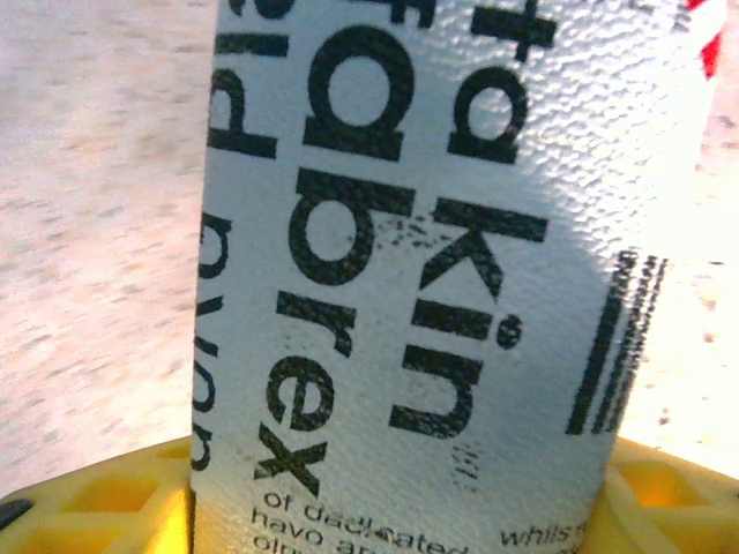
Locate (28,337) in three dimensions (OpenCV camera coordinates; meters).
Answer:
(-0.111, 0.018, 0.144)

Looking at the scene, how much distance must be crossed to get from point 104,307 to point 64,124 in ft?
0.18

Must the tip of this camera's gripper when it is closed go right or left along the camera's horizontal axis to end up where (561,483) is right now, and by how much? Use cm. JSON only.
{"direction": "right", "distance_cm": 2.2}

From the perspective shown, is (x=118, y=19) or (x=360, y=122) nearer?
(x=360, y=122)

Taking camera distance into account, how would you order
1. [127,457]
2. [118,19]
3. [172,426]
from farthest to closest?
[172,426] > [118,19] > [127,457]

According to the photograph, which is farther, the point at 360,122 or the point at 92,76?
the point at 92,76

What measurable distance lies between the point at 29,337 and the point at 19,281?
0.061 feet

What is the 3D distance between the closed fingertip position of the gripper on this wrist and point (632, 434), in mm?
89

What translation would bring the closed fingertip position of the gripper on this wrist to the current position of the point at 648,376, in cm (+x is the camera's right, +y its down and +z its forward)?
(8.0, -0.7, 3.8)

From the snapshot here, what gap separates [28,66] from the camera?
129 mm

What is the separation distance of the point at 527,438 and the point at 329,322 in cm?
2.7

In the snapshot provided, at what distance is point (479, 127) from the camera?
4.7 centimetres

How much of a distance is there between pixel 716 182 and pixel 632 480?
0.09 meters

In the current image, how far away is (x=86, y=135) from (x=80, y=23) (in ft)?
0.10

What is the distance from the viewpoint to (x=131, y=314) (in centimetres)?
14.0

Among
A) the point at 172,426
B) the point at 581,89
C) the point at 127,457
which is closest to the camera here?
the point at 581,89

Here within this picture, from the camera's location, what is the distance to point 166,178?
0.432 ft

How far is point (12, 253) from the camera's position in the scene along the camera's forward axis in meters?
0.14

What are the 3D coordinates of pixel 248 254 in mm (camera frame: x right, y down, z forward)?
(-15, -3, 54)

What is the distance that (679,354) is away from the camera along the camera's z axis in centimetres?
12.9

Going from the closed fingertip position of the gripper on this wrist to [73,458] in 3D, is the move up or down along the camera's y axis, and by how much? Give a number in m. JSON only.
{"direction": "down", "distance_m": 0.025}

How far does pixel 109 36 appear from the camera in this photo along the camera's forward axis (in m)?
0.13

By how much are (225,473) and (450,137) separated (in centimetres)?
5.2

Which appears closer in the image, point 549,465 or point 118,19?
point 549,465

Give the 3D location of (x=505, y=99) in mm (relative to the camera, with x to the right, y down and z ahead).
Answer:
(14, -19, 46)

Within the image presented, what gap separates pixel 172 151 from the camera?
13.0 cm

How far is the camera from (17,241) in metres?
0.14
